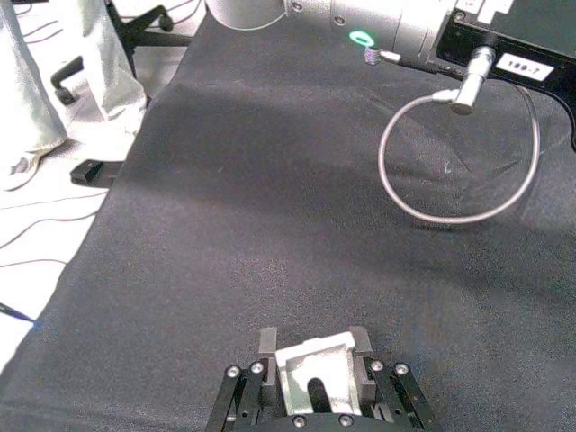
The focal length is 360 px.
| the spot at (455, 266) distance from viewpoint | 21.3 cm. |
| the spot at (102, 283) camera range | 22.1 cm. |
| the spot at (21, 39) distance from viewpoint | 95.3 cm. |
| the spot at (551, 111) camera depth | 27.3 cm. |
| depth reading for the spot at (239, 39) | 34.6 cm. |
| 3D dist the spot at (551, 111) to the spot at (463, 36) | 17.8 cm. |
| farther from viewpoint the spot at (463, 36) vs the spot at (109, 265) | The spot at (109, 265). |
